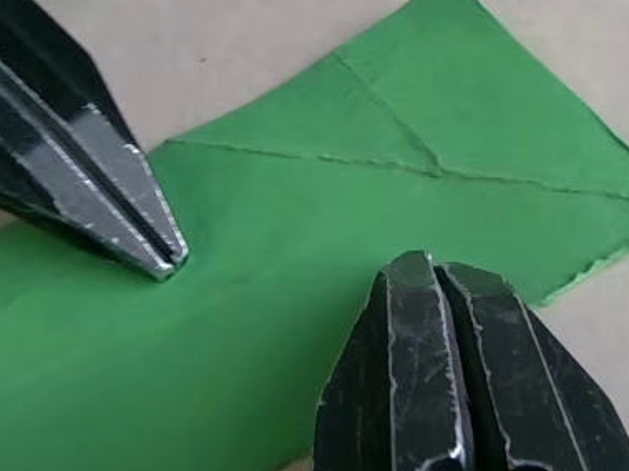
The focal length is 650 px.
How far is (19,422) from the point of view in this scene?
0.11 metres

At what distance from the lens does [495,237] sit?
0.11 metres

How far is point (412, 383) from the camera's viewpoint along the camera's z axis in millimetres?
64

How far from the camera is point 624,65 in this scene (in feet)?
0.40

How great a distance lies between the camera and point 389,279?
86 millimetres

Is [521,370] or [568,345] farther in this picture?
[568,345]

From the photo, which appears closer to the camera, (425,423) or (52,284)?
(425,423)

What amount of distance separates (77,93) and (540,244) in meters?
0.09

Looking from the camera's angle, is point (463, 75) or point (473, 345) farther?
point (463, 75)

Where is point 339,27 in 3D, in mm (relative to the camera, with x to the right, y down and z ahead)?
(6, -48, 148)

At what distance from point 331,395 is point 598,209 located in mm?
64

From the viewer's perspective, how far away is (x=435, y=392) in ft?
0.21

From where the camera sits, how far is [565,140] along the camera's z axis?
11.6 centimetres

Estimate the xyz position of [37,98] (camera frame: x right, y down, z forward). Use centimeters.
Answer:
(-5.0, -2.5, 12.3)

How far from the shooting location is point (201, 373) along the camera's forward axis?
4.27 inches

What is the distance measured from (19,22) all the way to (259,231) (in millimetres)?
61

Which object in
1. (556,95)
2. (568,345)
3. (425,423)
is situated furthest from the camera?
(556,95)

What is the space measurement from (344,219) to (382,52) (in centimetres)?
4.4

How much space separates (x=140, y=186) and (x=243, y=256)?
0.02 m

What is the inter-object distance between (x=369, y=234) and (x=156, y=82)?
2.78 inches

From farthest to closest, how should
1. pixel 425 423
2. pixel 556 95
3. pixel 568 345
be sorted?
1. pixel 556 95
2. pixel 568 345
3. pixel 425 423

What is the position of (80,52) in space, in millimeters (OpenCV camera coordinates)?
(-45, -35, 128)

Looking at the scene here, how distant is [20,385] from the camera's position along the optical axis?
11.6cm
